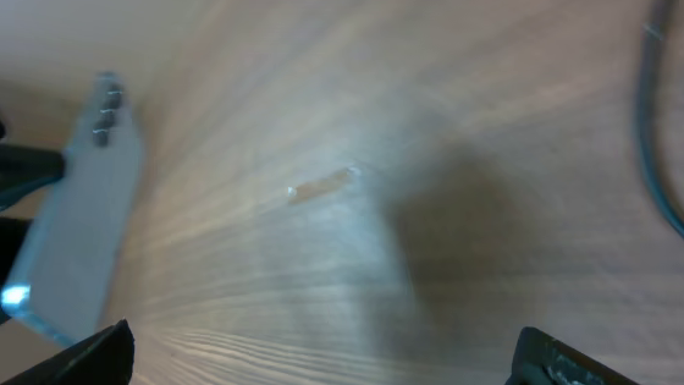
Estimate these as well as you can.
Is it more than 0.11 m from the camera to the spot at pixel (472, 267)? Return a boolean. True
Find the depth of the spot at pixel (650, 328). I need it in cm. Approximately 16.0 cm.
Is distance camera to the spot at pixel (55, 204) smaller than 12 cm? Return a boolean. False
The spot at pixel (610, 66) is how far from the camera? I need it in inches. Approximately 7.5 in.
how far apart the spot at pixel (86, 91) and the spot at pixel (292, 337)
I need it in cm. Approximately 84.0 cm.
